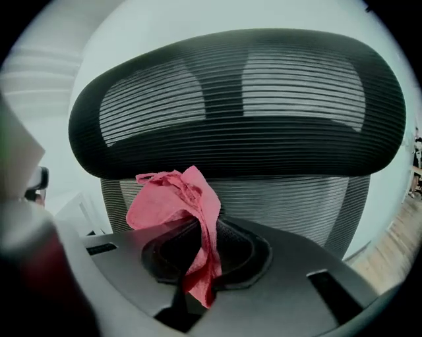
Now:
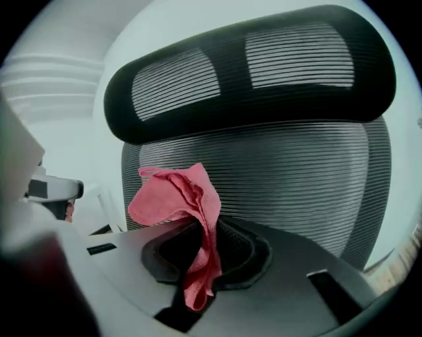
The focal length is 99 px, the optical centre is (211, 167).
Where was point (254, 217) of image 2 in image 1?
hidden
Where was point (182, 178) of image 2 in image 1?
on the gripper
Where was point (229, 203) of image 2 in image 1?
hidden
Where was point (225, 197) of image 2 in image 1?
hidden
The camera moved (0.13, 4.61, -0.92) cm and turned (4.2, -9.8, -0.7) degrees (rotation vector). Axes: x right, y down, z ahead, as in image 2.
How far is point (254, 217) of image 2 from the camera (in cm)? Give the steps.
Same point in image 1: hidden, so can't triangulate
Estimated depth ≈ 10.0 cm
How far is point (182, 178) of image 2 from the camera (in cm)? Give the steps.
Same point in image 1: it moves with the camera, so can't triangulate
Estimated depth ≈ 10.2 cm
